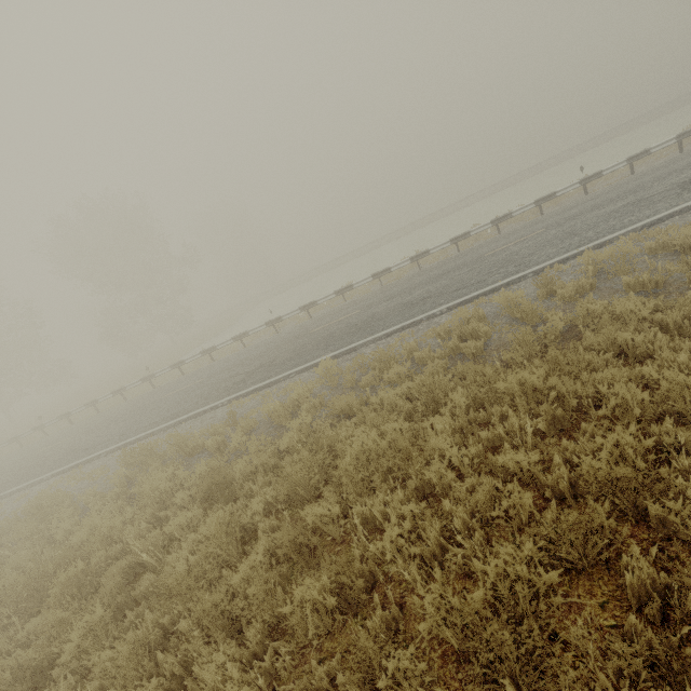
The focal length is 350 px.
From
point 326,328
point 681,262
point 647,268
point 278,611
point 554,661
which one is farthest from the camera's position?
point 326,328

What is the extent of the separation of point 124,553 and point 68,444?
12294 mm

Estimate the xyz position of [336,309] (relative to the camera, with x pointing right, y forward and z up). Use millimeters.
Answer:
(-445, 16750, 1754)

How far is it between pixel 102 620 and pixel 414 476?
14.6 ft

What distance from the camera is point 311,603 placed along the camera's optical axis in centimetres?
335

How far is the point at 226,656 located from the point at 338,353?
25.3ft

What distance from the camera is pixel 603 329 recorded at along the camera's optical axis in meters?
5.28

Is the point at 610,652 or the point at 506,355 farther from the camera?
the point at 506,355

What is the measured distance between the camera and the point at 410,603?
338cm

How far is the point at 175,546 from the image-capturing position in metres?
5.60

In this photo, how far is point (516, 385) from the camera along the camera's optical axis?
15.7 ft

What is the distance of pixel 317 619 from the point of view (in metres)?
3.43

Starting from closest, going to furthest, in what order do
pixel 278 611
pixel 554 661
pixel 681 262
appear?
pixel 554 661, pixel 278 611, pixel 681 262

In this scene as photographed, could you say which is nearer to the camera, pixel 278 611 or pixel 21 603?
pixel 278 611

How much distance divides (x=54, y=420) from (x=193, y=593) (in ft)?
74.3

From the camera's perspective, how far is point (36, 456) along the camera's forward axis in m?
15.9

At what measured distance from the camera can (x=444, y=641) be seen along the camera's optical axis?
2977mm

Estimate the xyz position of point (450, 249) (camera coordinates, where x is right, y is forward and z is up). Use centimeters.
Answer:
(587, 1927, 533)

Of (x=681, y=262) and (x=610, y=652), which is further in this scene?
(x=681, y=262)

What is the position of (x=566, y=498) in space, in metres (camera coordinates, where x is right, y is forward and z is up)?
(2.34, 3.65, -1.62)

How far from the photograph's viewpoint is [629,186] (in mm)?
12953

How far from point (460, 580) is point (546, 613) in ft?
2.69
